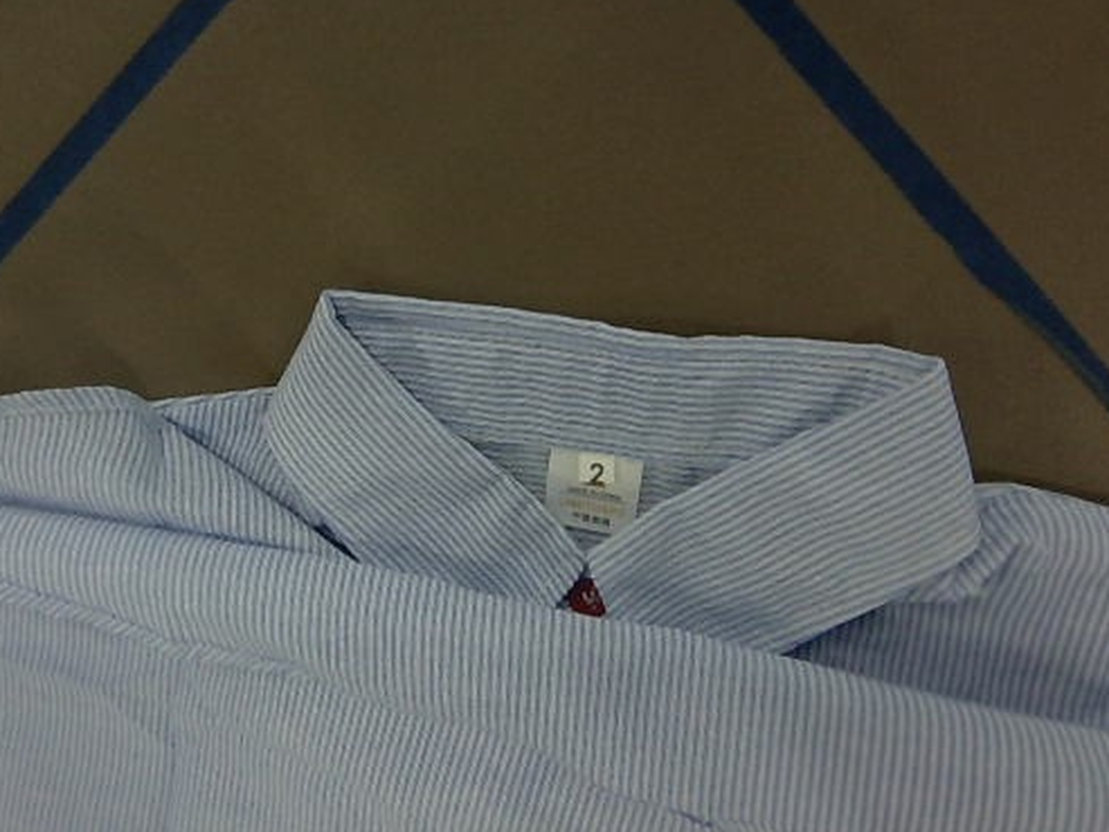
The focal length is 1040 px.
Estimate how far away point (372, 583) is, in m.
0.27
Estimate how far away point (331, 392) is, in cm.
28.0
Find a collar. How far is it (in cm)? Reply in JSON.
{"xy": [808, 466], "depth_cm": 25.0}
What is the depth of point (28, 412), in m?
0.30
